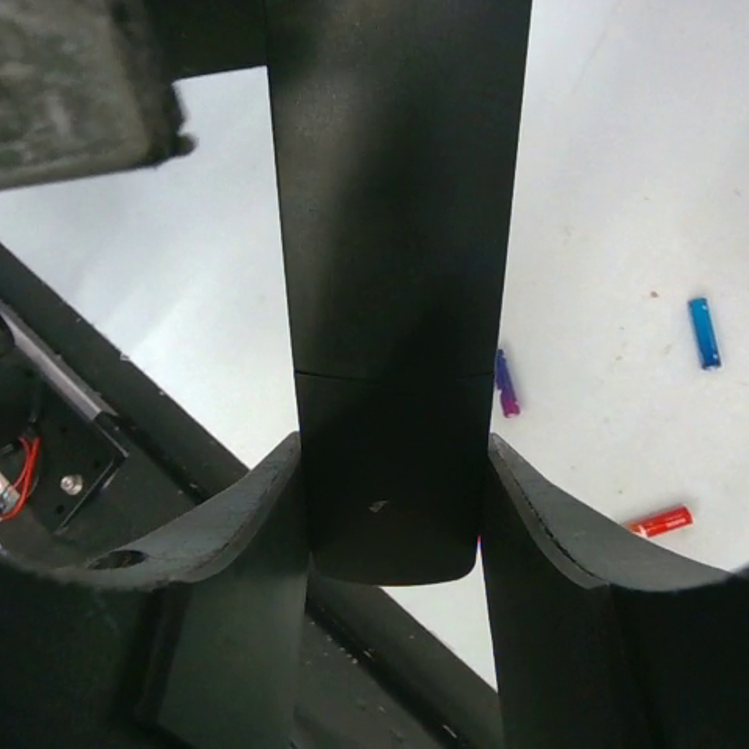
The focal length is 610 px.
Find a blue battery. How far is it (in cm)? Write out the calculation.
Position in the image: (710, 359)
Endpoints: (697, 298), (712, 367)
Size in the image = √((712 − 697)² + (367 − 298)²) = 71 px
Real size ≈ 4.3 cm
Distance = focal length × real size ÷ size in the image = 610 × 4.3 ÷ 71 = 36.9 cm
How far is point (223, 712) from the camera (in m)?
0.075
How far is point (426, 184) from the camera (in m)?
0.098
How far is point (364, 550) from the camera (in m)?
0.135
